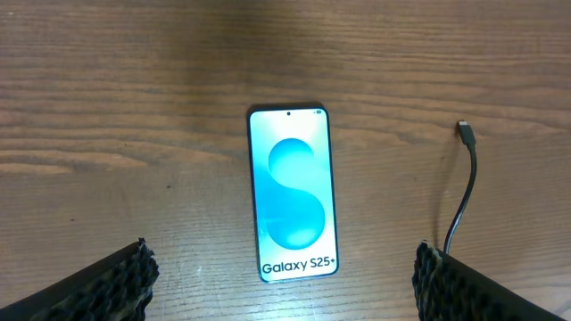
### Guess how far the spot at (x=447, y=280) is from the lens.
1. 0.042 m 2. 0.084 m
2. 0.084 m

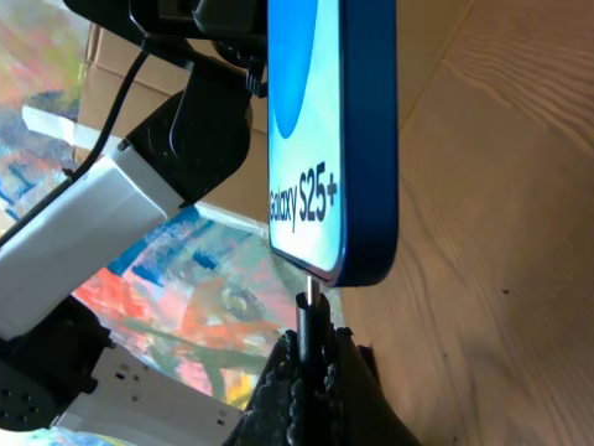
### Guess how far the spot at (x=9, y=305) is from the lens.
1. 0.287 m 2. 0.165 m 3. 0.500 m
1. 0.287 m

